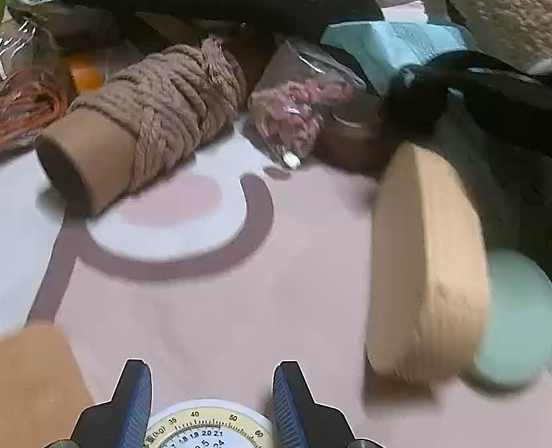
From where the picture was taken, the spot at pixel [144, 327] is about 13.6 cm away.
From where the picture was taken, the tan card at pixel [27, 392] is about 10.8 cm away.
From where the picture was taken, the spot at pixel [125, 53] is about 22.4 cm away.
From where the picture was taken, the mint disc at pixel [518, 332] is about 12.4 cm away.
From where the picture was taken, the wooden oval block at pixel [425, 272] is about 10.9 cm away.
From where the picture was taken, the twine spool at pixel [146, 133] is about 16.9 cm away.
